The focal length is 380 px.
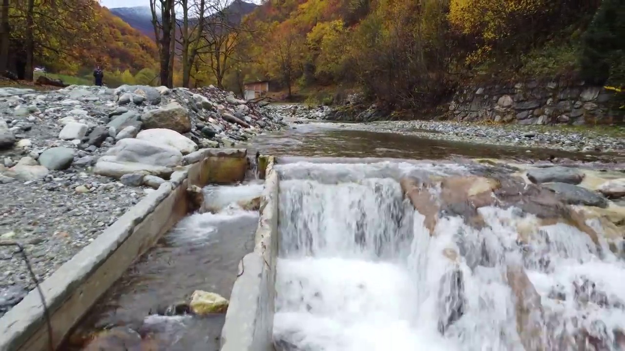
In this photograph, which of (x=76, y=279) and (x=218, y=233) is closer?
(x=76, y=279)

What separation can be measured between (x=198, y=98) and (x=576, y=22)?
14799 millimetres

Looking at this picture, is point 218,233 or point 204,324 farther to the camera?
point 218,233

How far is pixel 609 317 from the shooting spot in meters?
3.03

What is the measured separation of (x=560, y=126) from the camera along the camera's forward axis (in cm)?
1216

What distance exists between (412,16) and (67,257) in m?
22.5

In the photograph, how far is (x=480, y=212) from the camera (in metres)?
4.18

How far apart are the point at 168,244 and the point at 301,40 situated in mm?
50500

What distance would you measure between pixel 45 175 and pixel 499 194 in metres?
5.40

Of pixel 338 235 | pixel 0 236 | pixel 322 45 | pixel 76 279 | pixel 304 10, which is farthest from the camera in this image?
pixel 304 10

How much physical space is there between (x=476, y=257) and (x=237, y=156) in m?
4.17

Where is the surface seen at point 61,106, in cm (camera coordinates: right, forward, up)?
(-479, 720, 132)

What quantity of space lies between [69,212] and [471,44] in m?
19.9

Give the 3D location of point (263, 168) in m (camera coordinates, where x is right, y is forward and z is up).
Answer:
(-0.81, 6.25, 0.11)

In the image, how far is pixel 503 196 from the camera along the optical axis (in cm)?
446

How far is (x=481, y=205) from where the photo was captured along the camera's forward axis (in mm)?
4277

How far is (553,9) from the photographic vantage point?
1545 cm

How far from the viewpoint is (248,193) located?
18.8ft

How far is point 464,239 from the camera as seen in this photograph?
12.4 ft

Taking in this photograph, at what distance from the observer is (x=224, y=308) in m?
2.91

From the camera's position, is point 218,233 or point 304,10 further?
point 304,10

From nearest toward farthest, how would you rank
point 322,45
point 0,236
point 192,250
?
point 0,236 → point 192,250 → point 322,45

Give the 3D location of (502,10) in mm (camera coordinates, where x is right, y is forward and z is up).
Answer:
(8214, 16312, 7136)
